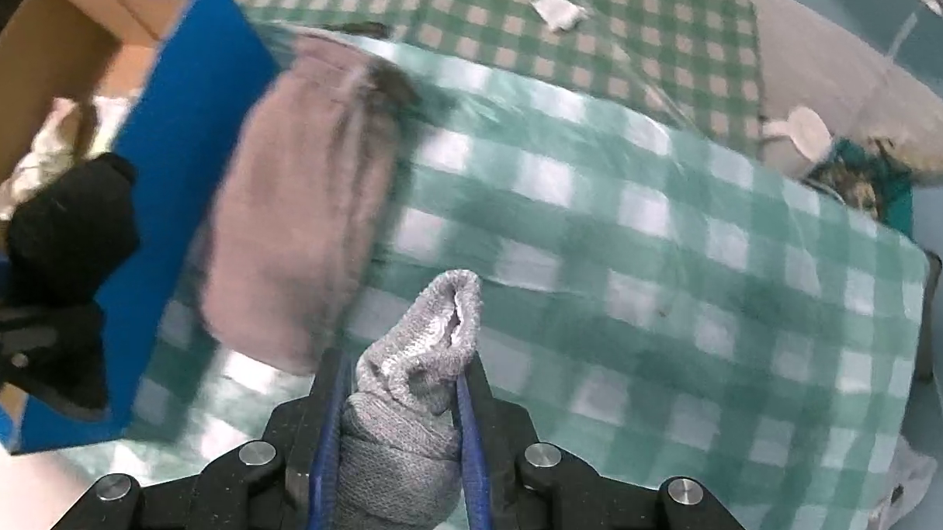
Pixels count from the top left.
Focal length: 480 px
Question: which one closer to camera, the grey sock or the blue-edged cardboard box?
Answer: The grey sock

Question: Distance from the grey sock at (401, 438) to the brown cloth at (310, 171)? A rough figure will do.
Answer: 20cm

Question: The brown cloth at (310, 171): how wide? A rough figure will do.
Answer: 9cm

